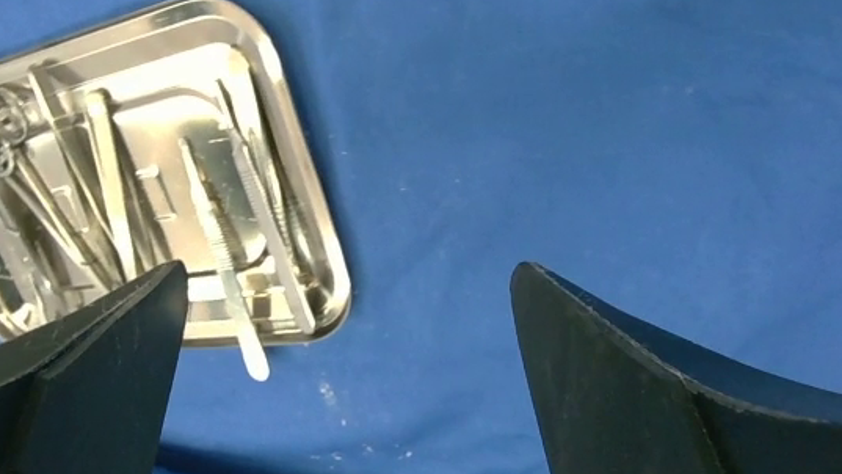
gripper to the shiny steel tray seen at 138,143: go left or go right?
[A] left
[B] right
[A] left
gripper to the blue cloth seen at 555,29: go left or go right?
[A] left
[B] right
[B] right
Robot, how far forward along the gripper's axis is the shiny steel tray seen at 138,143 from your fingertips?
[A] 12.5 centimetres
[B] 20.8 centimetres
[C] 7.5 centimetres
[A] 12.5 centimetres
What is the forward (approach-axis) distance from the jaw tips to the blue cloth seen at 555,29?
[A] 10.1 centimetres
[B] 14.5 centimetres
[A] 10.1 centimetres
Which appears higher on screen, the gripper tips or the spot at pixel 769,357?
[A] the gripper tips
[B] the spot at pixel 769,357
[A] the gripper tips
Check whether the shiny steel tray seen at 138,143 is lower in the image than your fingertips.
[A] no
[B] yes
[A] no
